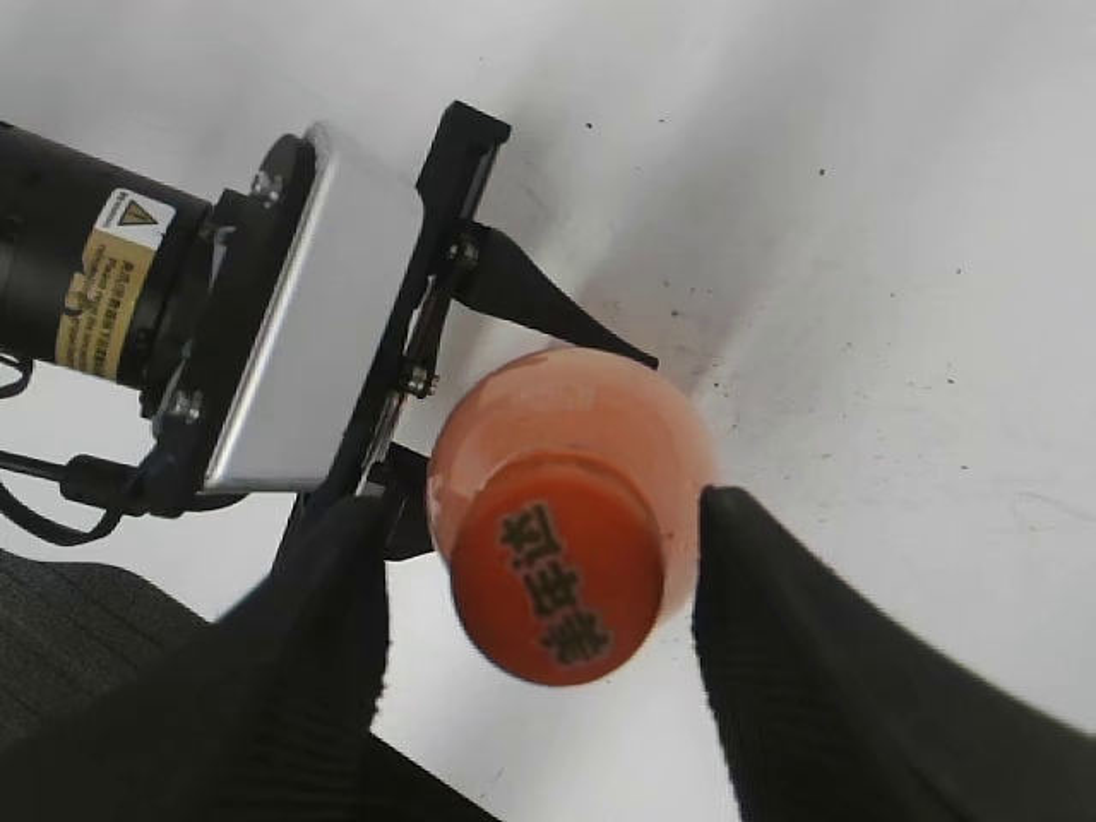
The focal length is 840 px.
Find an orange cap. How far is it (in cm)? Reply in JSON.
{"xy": [557, 548], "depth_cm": 11.2}
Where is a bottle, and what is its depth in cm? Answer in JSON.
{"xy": [572, 463], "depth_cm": 11.9}
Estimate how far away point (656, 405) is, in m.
0.16
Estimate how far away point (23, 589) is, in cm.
115.2
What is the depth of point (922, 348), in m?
0.34
